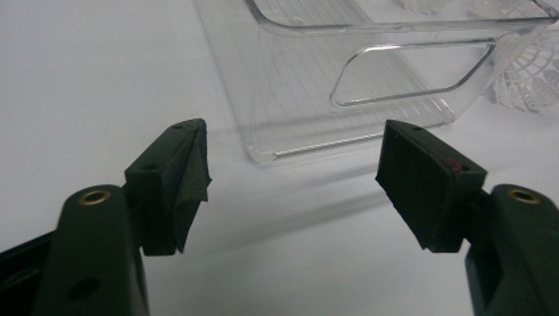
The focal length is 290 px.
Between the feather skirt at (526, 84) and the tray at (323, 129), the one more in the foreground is the tray.
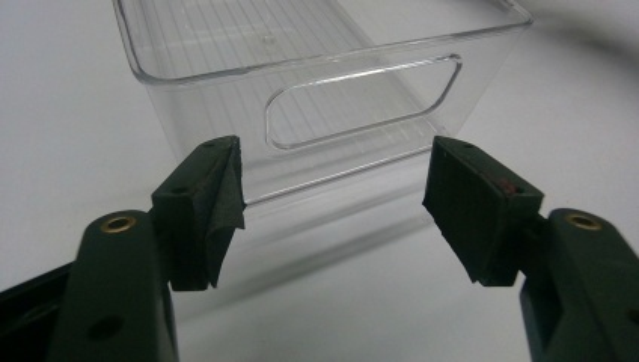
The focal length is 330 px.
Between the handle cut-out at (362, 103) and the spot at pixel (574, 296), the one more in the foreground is the spot at pixel (574, 296).
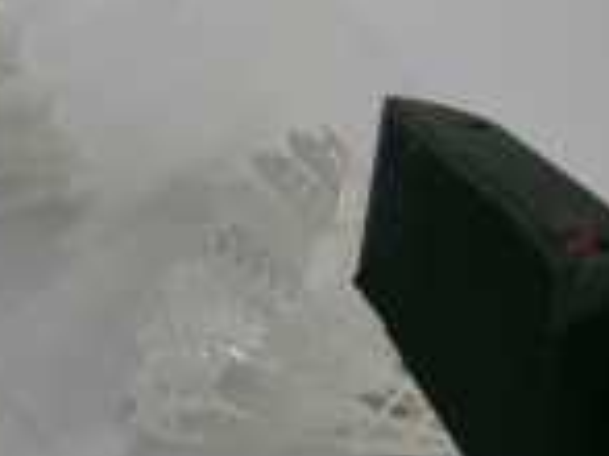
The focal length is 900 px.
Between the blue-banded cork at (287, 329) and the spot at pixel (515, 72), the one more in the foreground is the blue-banded cork at (287, 329).
